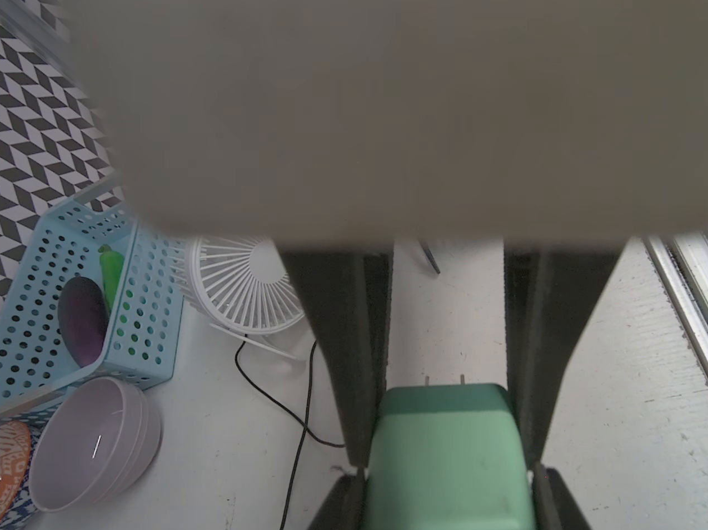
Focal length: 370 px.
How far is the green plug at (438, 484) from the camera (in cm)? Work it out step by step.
Physical size: about 3.4 cm
Edges: (367, 484), (531, 484)
Size in the image = 531 - 367 = 164 px
Distance from the camera = focal length * physical size / size in the image = 370 * 3.4 / 164 = 7.7 cm
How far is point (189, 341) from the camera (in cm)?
44.2
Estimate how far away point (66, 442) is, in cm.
38.6
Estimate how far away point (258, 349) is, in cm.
40.1
